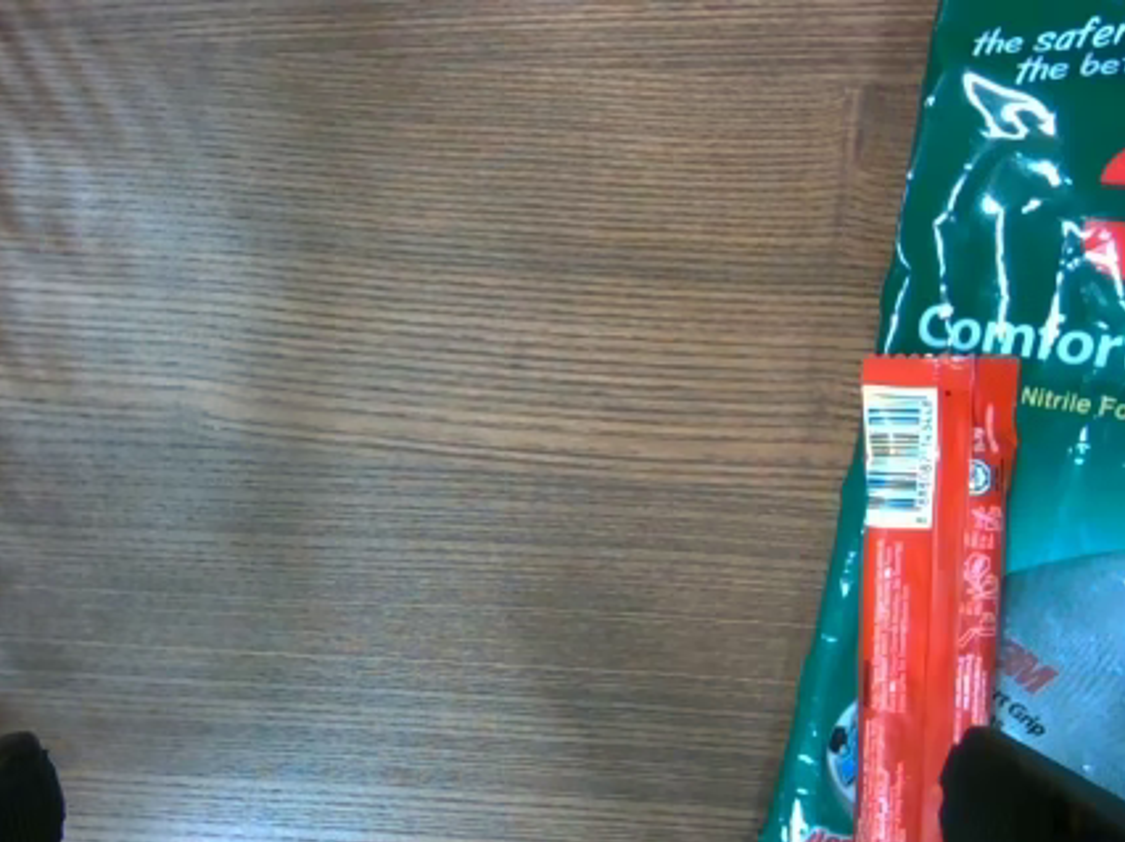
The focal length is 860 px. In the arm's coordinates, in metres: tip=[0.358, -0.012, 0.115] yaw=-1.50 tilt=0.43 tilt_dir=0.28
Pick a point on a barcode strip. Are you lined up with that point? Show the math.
Barcode strip: at (901, 410)
Where the gripper would land: (547, 592)
Error right in the picture ~ 0.081 m
Error up in the picture ~ 0.047 m
Picture right, in the arm's axes = (cos(yaw), sin(yaw)) = (cos(-1.50), sin(-1.50)) = (0.071, -0.997)
Picture up, in the arm's axes = (-sin(yaw), cos(yaw)) = (0.997, 0.071)
Move = error right * picture right + error up * picture up = 0.081 * (0.071, -0.997) + 0.047 * (0.997, 0.071) = (0.053, -0.077) m
Goal = tip + move = (0.358, -0.012) + (0.053, -0.077) = (0.411, -0.089) m
Length of the move = sqrt(0.053**2 + (-0.077)**2) = 0.093 m
Lined up (within 0.02 m)? 0.093 >= 0.02, so no
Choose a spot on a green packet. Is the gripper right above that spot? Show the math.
Green packet: at (1123, 225)
Where the gripper would land: (547, 592)
Error right in the picture ~ 0.123 m
Error up in the picture ~ 0.086 m
Picture right, in the arm's axes = (cos(yaw), sin(yaw)) = (cos(-1.50), sin(-1.50)) = (0.071, -0.997)
Picture up, in the arm's axes = (-sin(yaw), cos(yaw)) = (0.997, 0.071)
Move = error right * picture right + error up * picture up = 0.123 * (0.071, -0.997) + 0.086 * (0.997, 0.071) = (0.094, -0.117) m
Goal = tip + move = (0.358, -0.012) + (0.094, -0.117) = (0.452, -0.129) m
Length of the move = sqrt(0.094**2 + (-0.117)**2) = 0.150 m
Lined up (within 0.02 m)? 0.150 >= 0.02, so no
